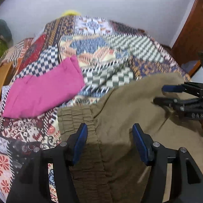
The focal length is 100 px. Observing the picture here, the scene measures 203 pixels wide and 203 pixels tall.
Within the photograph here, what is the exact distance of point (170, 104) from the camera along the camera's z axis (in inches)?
5.20

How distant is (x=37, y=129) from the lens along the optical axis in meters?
0.165

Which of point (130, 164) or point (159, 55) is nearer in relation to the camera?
point (130, 164)

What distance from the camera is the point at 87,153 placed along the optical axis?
0.095 meters

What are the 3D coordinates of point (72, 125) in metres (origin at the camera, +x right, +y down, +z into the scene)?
(-0.038, 0.032, 0.123)

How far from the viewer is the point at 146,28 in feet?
3.971

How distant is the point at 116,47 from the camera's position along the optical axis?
265 mm

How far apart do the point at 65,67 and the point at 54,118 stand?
15.5 centimetres

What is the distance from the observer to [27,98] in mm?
205

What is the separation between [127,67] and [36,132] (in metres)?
0.272

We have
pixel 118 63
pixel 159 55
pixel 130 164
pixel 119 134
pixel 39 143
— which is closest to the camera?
pixel 130 164

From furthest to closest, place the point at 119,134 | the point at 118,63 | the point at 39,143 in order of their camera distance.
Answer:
the point at 118,63 > the point at 39,143 > the point at 119,134

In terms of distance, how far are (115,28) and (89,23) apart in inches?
5.59

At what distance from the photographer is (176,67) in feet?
0.974

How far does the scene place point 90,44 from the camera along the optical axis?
26.9 centimetres

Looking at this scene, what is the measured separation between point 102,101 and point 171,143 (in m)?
0.130

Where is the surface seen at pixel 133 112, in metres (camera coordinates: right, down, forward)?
(0.048, 0.017, 0.139)

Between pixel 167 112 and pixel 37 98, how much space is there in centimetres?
29.3

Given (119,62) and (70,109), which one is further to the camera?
(119,62)

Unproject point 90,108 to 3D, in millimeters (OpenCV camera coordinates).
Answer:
(-16, 10, 141)

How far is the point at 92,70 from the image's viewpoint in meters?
0.250

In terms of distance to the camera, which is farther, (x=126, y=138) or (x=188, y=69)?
(x=188, y=69)

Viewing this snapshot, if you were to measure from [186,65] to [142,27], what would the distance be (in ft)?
3.395
